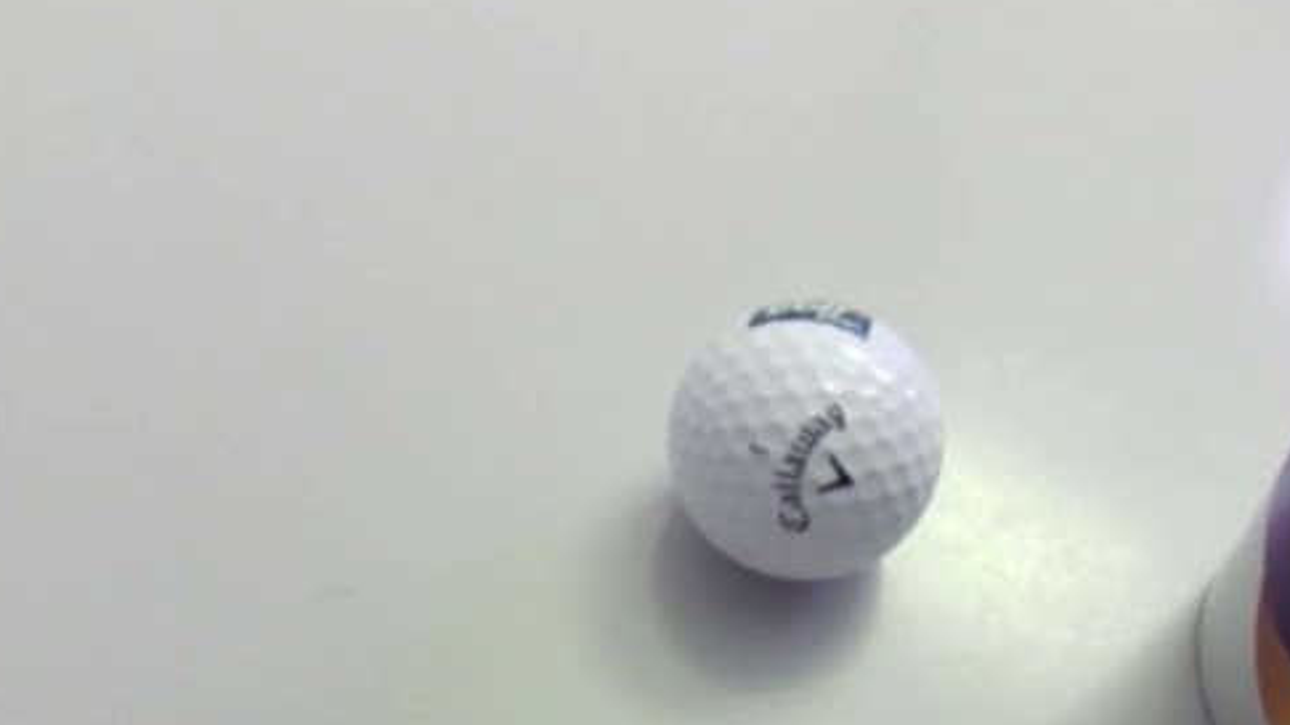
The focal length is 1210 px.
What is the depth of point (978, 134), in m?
0.262
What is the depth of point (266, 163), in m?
0.256
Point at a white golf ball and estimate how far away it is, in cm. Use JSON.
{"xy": [805, 412], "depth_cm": 16.7}
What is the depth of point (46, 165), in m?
0.260
